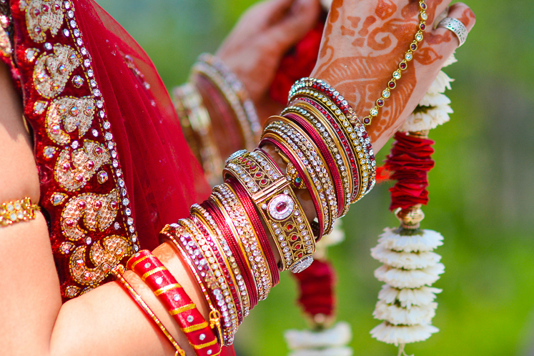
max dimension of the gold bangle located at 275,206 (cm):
6.7
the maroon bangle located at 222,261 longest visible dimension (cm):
6.0
